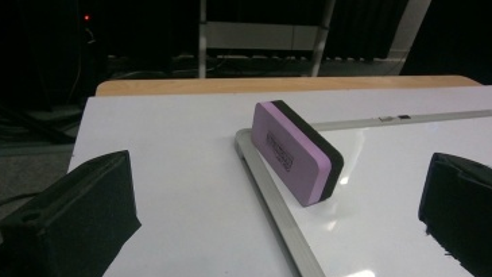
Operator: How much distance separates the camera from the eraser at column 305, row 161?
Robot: It's about 241 millimetres away.
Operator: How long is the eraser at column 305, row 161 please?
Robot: It's about 109 millimetres long.
